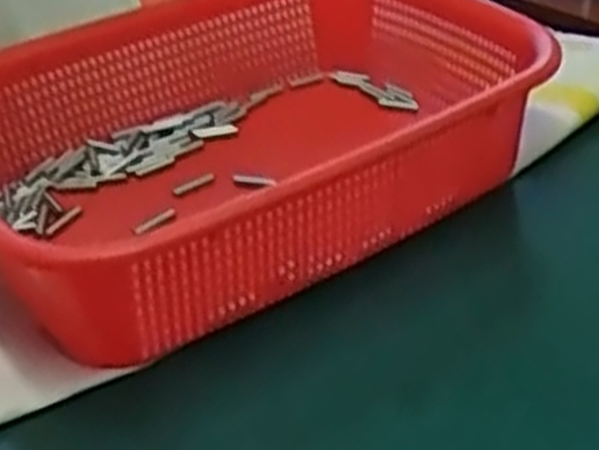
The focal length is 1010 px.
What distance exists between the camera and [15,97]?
0.513 m

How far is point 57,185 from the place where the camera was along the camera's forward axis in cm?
52.6

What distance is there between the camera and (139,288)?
1.280ft

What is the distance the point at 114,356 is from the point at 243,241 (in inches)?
2.86

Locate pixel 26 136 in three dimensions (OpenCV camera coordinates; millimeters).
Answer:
(-140, -46, 527)

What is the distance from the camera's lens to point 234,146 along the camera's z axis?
548mm

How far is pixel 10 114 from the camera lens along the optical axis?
51.6cm

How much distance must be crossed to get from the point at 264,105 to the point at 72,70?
0.372ft

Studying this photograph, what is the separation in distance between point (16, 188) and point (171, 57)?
110 mm

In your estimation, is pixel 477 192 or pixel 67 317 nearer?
pixel 67 317

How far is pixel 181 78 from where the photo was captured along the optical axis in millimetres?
570

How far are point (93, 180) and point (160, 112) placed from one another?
0.069 meters

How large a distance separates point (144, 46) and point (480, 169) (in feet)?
0.640

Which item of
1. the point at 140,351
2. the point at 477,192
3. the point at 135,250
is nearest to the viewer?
the point at 135,250

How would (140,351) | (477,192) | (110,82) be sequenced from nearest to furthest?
(140,351), (477,192), (110,82)

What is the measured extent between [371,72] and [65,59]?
181 millimetres

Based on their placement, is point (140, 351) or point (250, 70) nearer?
point (140, 351)

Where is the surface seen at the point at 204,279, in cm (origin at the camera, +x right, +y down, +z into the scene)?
(-3.8, 2.1, 40.7)

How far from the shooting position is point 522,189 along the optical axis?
1.723 feet

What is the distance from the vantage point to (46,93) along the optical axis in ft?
1.720

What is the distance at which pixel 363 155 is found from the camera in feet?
1.366

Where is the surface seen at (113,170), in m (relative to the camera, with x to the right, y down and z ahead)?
(-0.096, -0.028, 0.530)

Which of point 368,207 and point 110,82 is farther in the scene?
point 110,82
